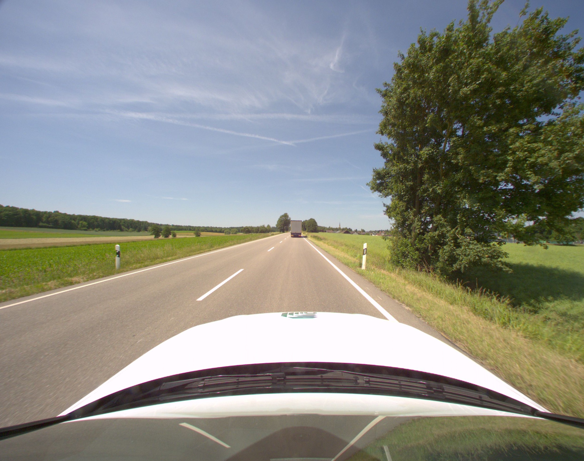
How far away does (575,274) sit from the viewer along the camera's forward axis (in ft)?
30.9

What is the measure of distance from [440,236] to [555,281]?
484 cm

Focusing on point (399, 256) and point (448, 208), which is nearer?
point (448, 208)

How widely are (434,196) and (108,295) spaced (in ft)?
35.8

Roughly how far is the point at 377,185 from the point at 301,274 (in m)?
8.63

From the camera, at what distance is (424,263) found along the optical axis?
9357 mm

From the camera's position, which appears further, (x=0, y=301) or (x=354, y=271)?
(x=354, y=271)

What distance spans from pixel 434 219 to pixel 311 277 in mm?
5089

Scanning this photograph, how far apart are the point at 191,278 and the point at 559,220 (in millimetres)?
12702

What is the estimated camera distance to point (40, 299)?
197 inches

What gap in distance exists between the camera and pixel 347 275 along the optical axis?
24.2 feet

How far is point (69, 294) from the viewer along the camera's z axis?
535cm

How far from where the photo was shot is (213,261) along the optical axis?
36.6 ft

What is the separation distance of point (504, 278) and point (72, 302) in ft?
47.9

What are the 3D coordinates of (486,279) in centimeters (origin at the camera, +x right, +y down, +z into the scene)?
(748, 194, 861)

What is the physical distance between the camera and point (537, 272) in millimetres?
10282

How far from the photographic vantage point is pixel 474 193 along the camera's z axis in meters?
6.55

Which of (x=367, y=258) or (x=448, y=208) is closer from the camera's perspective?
(x=448, y=208)

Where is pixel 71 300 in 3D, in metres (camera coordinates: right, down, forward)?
(-5.05, 1.58, 4.91)

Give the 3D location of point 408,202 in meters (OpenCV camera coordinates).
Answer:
(5.82, -1.34, 11.27)

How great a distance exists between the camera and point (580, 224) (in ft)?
23.9

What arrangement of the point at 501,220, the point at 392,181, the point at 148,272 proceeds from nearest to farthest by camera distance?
the point at 501,220 → the point at 148,272 → the point at 392,181

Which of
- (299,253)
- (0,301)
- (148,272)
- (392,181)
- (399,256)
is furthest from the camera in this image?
(299,253)
